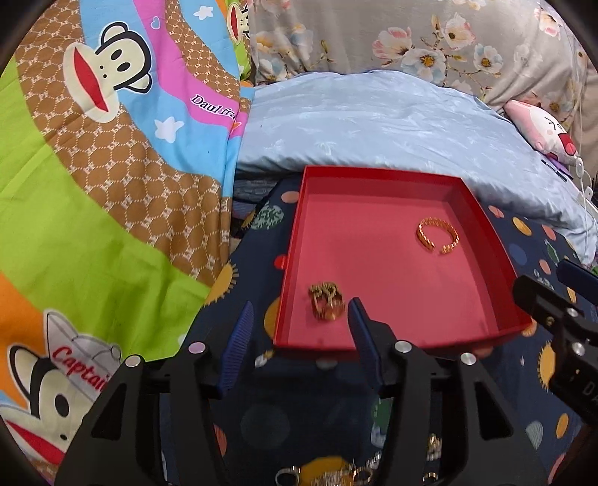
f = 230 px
The pale blue pillow at [374, 119] is how far from the camera?
=> 45.2 cm
What distance is point [295, 387] from the camera at?
=> 16.4 cm
Where along the depth axis is the red tray at [374, 176], counting from the camera?
=> 29.8 cm
As seen in the photo, which lies farther from the camera: point [403, 401] or point [347, 397]?
=> point [347, 397]
